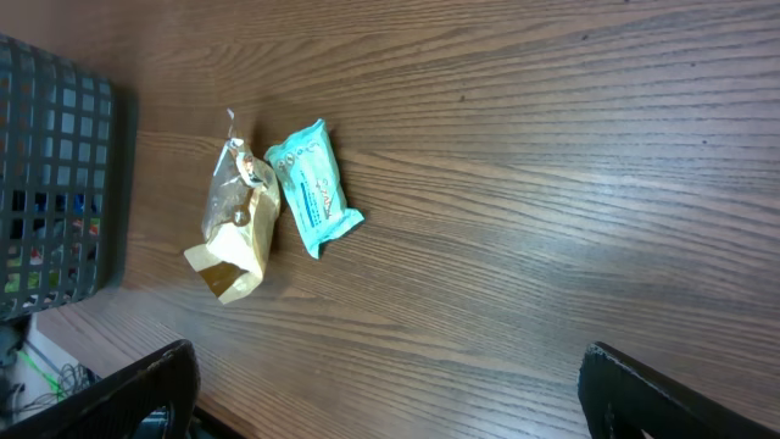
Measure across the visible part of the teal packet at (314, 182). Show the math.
Real size ≈ 12.1 cm
Edge pixels: (292, 134), (339, 236)
Size in pixels = √((339 - 292)² + (236 - 134)²) = 112 px
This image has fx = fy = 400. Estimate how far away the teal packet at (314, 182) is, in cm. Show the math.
Distance from the camera = focal length × real size / size in pixels = 400 × 12.1 / 112 = 43.2 cm
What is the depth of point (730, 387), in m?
0.259
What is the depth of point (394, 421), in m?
0.386
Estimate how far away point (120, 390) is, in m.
0.069
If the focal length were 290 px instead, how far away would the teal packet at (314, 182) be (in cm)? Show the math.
Distance from the camera = focal length × real size / size in pixels = 290 × 12.1 / 112 = 31.3 cm
